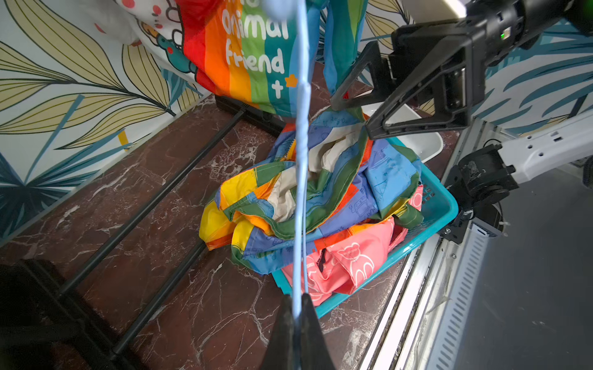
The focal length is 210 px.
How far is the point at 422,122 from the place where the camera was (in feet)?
0.585

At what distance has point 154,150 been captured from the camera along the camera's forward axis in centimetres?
57.1

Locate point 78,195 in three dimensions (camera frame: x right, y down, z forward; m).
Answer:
(-0.529, 0.026, 0.504)

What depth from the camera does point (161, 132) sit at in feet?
1.982

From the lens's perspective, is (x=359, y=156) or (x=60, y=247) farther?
(x=60, y=247)

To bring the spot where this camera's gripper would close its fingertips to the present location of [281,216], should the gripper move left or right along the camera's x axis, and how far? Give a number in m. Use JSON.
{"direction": "left", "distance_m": 0.022}

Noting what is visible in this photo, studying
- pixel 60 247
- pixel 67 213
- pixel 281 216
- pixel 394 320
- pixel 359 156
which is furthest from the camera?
pixel 67 213

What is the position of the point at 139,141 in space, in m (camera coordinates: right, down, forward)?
(-0.454, -0.118, 0.600)

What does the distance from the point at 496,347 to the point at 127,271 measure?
71.0 cm

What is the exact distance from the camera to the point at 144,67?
0.534 m

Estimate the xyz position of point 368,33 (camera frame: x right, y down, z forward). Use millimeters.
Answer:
(233, -456, 669)

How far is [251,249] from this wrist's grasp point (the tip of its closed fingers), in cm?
19.6

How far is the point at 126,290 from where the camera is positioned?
40.7cm

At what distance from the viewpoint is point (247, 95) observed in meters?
0.359

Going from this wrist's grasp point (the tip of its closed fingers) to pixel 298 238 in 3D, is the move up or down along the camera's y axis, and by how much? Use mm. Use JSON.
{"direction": "up", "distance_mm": 28}

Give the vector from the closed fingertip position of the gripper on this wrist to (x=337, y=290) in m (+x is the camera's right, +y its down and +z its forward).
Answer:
(0.058, 0.089, 0.196)

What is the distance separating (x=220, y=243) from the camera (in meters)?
0.312

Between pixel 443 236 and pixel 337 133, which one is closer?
pixel 337 133

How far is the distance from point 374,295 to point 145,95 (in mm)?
730

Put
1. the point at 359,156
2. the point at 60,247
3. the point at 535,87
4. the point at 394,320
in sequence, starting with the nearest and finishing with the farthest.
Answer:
the point at 359,156, the point at 394,320, the point at 60,247, the point at 535,87

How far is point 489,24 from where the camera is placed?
0.569 ft

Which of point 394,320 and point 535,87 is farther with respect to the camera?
point 535,87

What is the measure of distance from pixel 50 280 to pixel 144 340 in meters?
0.212

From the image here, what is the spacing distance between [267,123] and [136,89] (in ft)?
1.136

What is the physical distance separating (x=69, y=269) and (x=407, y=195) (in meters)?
0.663

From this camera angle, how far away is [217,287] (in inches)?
16.17

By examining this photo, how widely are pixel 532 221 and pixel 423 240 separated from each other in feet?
1.151
